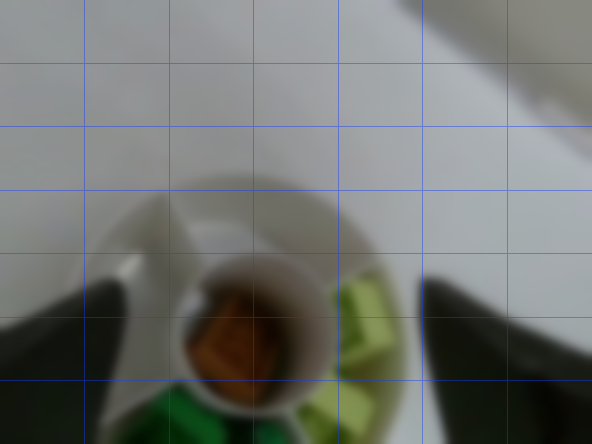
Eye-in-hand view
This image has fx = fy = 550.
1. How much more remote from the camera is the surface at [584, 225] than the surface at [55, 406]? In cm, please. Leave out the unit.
31.8
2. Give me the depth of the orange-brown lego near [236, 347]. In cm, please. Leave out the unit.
23.0
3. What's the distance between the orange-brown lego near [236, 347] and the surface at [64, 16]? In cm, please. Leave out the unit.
25.4
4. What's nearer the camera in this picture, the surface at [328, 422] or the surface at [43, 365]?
surface at [43, 365]
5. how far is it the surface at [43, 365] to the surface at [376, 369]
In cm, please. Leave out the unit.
18.0
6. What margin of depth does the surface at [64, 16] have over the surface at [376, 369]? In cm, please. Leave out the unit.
9.8
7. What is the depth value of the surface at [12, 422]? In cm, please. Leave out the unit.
9.0
